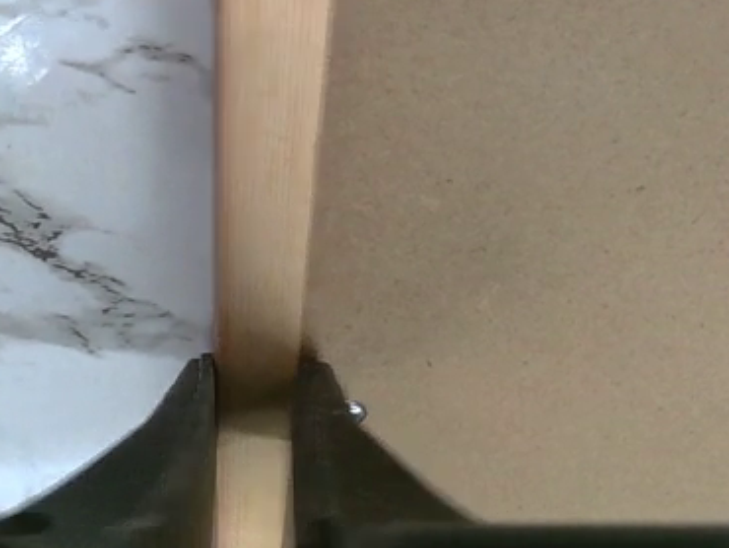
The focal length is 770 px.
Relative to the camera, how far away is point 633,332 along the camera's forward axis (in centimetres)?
17.6

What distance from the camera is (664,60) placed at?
0.442 feet

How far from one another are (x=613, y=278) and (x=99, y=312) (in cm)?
10.4

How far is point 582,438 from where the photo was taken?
7.74 inches

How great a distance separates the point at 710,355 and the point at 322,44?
0.412 ft

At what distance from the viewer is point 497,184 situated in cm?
14.5

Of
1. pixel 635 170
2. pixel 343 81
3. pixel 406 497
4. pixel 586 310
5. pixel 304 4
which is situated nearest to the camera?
pixel 406 497

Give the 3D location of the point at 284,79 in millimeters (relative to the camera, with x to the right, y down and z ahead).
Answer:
(-12, -28, 111)

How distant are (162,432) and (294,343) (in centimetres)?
3.7

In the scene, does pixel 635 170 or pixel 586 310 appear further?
pixel 586 310

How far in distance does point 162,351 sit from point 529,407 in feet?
0.287

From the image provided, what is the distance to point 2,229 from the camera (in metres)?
0.128

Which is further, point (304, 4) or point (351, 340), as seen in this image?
point (351, 340)

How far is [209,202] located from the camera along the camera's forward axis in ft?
0.437

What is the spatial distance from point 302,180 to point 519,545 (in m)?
0.091

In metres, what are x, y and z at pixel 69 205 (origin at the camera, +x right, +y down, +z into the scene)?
(-0.050, -0.012, 0.128)

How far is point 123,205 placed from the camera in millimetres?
130

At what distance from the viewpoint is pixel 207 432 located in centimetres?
10.7

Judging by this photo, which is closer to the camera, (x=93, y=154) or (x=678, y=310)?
(x=93, y=154)

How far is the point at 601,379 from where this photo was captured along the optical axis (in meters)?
0.184

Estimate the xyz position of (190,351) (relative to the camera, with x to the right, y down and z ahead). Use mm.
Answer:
(-35, 16, 153)

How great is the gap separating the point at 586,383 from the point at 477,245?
0.173 feet

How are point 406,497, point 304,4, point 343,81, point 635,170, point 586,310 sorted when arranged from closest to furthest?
point 406,497, point 304,4, point 343,81, point 635,170, point 586,310
